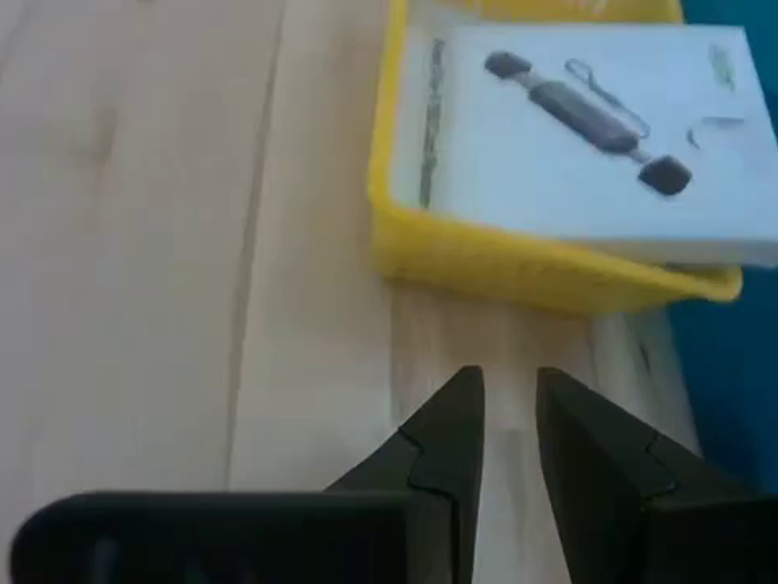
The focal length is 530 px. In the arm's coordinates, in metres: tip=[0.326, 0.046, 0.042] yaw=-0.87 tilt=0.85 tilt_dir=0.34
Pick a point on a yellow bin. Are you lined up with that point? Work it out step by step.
Yellow bin: at (506, 266)
Where the gripper would land if lowered straight down: (417, 436)
Gap right in the picture ≈ 0.015 m
Gap up in the picture ≈ 0.045 m
Picture right, in the arm's axes = (cos(yaw), sin(yaw)) = (cos(-0.87), sin(-0.87)) = (0.645, -0.764)
Picture up, in the arm's axes = (-sin(yaw), cos(yaw)) = (0.764, 0.645)
Move = gap right · picture right + gap up · picture up = 0.015 · (0.645, -0.764) + 0.045 · (0.764, 0.645) = (0.044, 0.018) m
New position = tip + move = (0.326, 0.046) + (0.044, 0.018) = (0.370, 0.064) m
Distance to move = √(0.044² + 0.018²) = 0.048 m
Lined up (within 0.02 m)? 0.048 ≥ 0.02, so no
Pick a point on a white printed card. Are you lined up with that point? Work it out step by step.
White printed card: at (590, 132)
Where the gripper would land if lowered straight down: (417, 436)
Gap right in the picture ≈ 0.036 m
Gap up in the picture ≈ 0.087 m
Picture right, in the arm's axes = (cos(yaw), sin(yaw)) = (cos(-0.87), sin(-0.87)) = (0.645, -0.764)
Picture up, in the arm's axes = (-sin(yaw), cos(yaw)) = (0.764, 0.645)
Move = gap right · picture right + gap up · picture up = 0.036 · (0.645, -0.764) + 0.087 · (0.764, 0.645) = (0.090, 0.029) m
New position = tip + move = (0.326, 0.046) + (0.090, 0.029) = (0.416, 0.075) m
Distance to move = √(0.090² + 0.029²) = 0.095 m
Lined up (within 0.02 m)? 0.095 ≥ 0.02, so no
